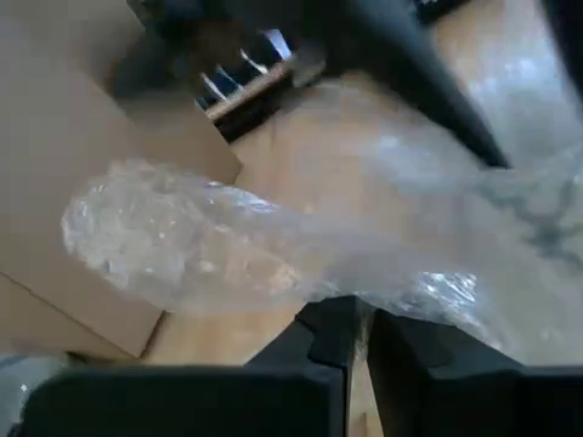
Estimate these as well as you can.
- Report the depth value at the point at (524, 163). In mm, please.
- 246 millimeters
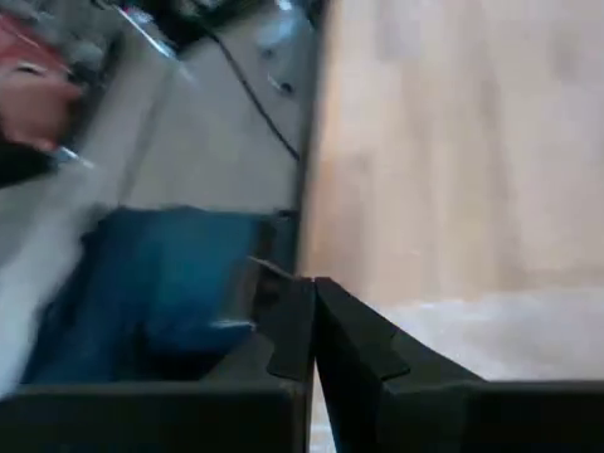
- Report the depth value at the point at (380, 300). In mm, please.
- 232 millimeters
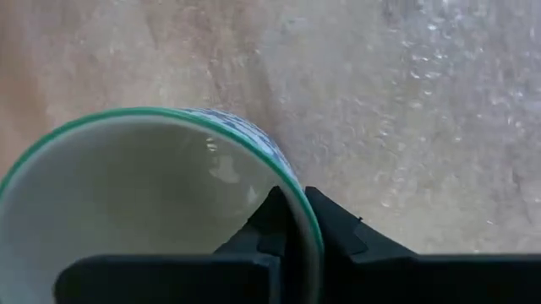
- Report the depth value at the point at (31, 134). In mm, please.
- 195 millimeters
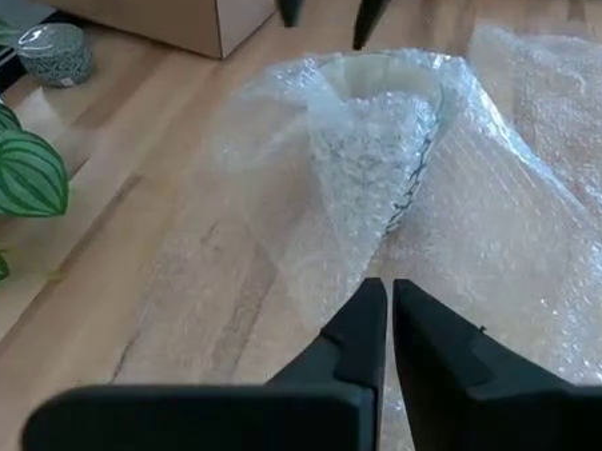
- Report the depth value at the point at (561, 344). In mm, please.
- 249 millimeters
